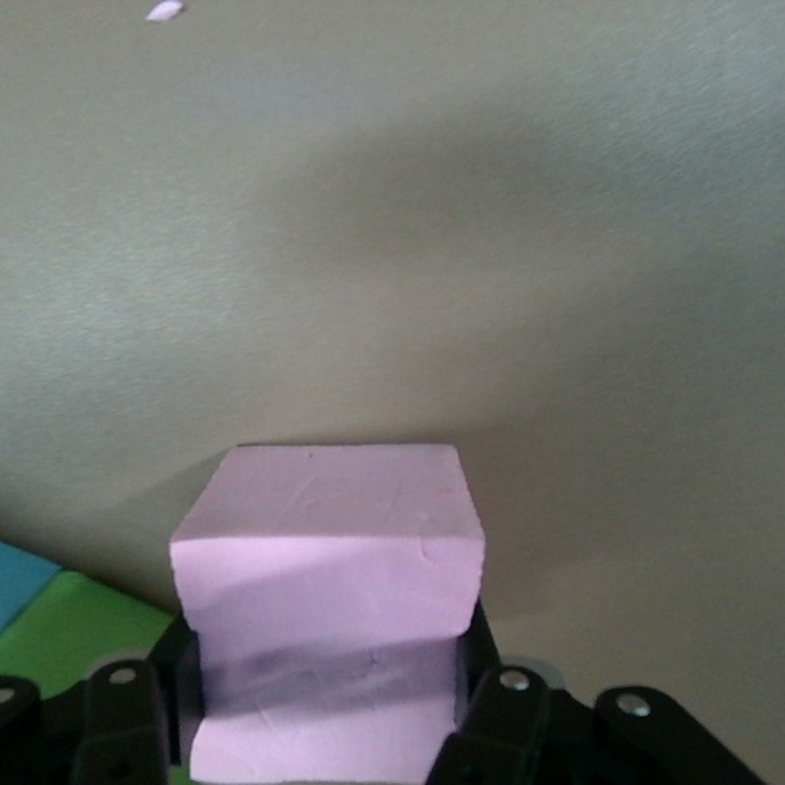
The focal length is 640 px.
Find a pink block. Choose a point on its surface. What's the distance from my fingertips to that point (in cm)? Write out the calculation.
Where the fingertips would meet: at (335, 639), depth ≈ 16.4 cm
Pink block: at (327, 563), depth ≈ 12.7 cm
Forward = object depth - fingertip depth = 12.7 - 16.4 = -3.7 cm
Right of the fingertips ≈ 0.1 cm
Down from the fingertips ≈ -3.0 cm
Total distance = √(forward² + right² + down²) = √((-3.7)² + 0.1² + (-3.0)²) = 4.8 cm
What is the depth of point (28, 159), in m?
0.164
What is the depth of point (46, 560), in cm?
19.1
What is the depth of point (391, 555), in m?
0.126
